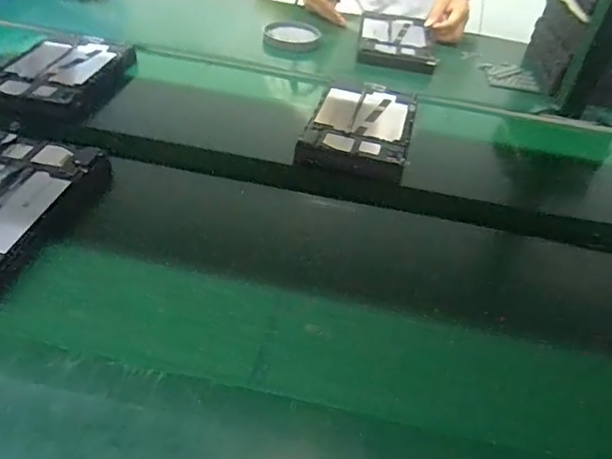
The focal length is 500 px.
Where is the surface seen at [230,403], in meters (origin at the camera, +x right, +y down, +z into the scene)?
(-0.063, 0.145, 0.417)

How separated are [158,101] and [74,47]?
166mm

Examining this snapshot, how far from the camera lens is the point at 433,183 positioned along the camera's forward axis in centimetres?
130.5

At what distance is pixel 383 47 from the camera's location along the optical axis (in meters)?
0.981

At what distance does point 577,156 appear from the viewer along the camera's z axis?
1.046 m

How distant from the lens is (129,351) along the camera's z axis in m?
0.446

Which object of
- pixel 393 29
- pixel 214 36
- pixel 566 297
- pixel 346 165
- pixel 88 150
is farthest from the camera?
pixel 214 36

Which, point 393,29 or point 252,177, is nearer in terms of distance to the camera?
point 252,177

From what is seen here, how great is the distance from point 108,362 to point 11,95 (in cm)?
49.3

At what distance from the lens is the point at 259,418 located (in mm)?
408

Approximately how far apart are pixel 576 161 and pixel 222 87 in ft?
2.469

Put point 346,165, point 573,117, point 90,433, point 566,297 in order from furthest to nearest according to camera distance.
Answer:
point 573,117
point 566,297
point 346,165
point 90,433

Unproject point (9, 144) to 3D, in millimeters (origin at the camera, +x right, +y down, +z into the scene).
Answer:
(-373, -107, 631)

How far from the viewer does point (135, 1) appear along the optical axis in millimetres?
1186

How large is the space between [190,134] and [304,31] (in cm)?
30.9

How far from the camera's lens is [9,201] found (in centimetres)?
55.2

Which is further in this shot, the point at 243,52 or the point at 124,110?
the point at 243,52

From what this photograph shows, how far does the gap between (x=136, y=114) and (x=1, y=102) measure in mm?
252

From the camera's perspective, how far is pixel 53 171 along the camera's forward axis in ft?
1.959

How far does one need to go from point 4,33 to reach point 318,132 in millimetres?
787

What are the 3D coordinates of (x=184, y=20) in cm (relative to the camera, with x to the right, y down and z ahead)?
(-31.3, -53.7, 128.5)

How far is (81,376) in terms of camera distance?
1.380 feet

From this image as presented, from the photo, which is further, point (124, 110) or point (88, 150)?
point (124, 110)
